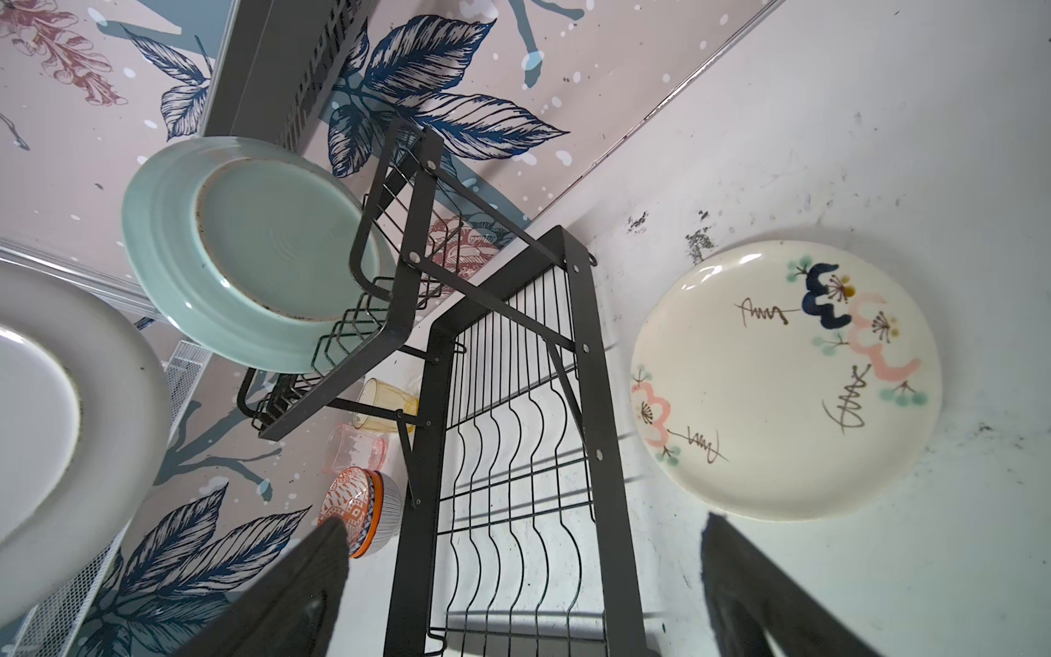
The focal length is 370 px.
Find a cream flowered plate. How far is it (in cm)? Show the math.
Location: (785, 381)
Edge pixels: (786, 240), (786, 520)
Size in the image = 520 − 240 = 280 px
Real size ≈ 18.9 cm
Depth = focal length × real size / size in the image = 370 × 18.9 / 280 = 25.0 cm
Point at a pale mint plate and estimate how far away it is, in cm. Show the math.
Location: (256, 250)
Edge pixels: (242, 138), (242, 364)
Size in the image = 364 − 138 = 226 px
Real size ≈ 17.2 cm
Depth = focal length × real size / size in the image = 370 × 17.2 / 226 = 28.2 cm
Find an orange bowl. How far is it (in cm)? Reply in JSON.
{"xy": [355, 506], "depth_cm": 53.4}
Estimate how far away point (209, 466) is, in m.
0.715
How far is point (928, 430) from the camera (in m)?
0.199
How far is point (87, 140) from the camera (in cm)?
52.2
